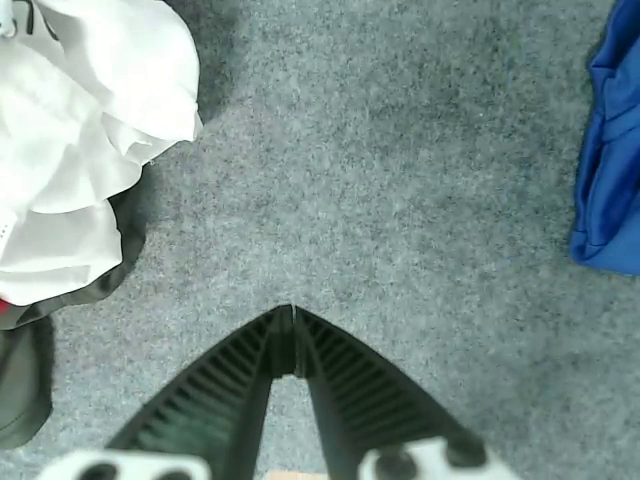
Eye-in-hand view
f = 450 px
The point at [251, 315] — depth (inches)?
9.5
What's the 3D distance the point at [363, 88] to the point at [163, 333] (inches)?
6.5
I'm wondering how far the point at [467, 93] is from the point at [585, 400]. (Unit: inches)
7.0
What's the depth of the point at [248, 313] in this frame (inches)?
9.5
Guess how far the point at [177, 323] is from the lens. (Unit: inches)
9.6
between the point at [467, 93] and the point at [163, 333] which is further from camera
point at [163, 333]
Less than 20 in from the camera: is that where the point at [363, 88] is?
Yep
